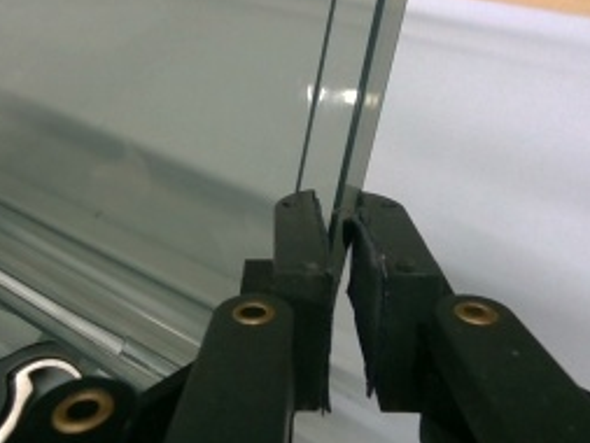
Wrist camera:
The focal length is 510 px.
Q1. Which object lies further away from the lens, the spot at pixel (465, 369) or the spot at pixel (495, 294)?
A1. The spot at pixel (495, 294), I'd say.

Q2. Estimate how far from the lens the spot at pixel (446, 148) is. In centimetres, please.
A2. 17.8 centimetres, roughly.

Q3. Compute the depth of the spot at pixel (486, 106) in camera coordinates. In centimetres, please.
A3. Maybe 18.2 centimetres.

Q4. Between the spot at pixel (446, 148) and the spot at pixel (556, 266), what's the distance in centimetres?
A4. That's roughly 5.3 centimetres.

Q5. Quick one: depth of the spot at pixel (427, 82) in centimetres?
A5. Its depth is about 19.2 centimetres.

